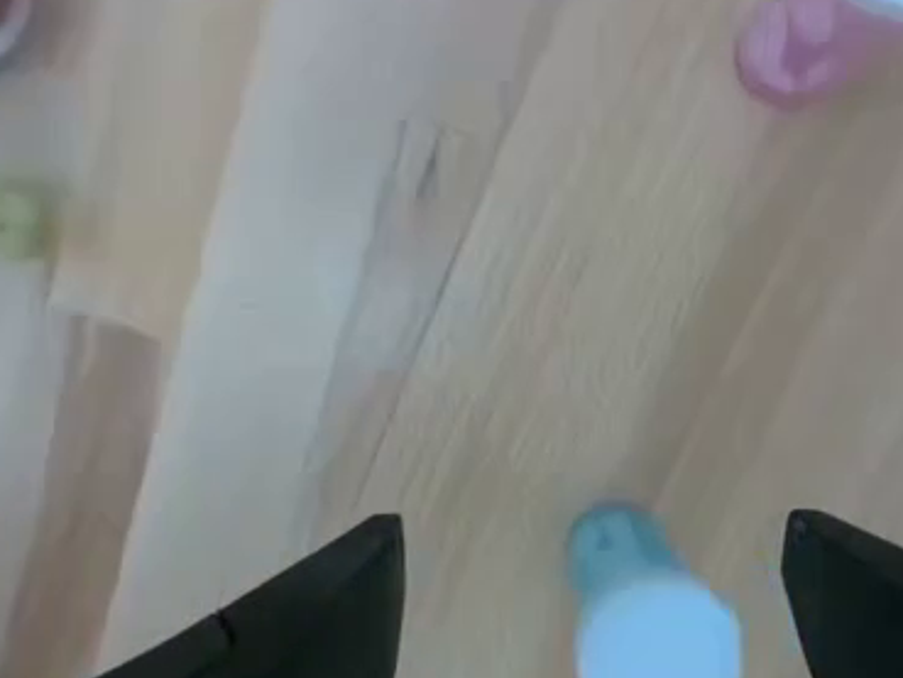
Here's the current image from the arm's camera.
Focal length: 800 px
### To end up at the pink bottle seen at (808, 35), should the teal medicine bottle seen at (649, 644) be nudged left or right?
Right.

### In which vertical direction within the image would the gripper move toward the teal medicine bottle seen at (649, 644)?
Down.

### Image-space vertical direction needed to move the teal medicine bottle seen at (649, 644) onto the pink bottle seen at (808, 35): up or down?
Up.

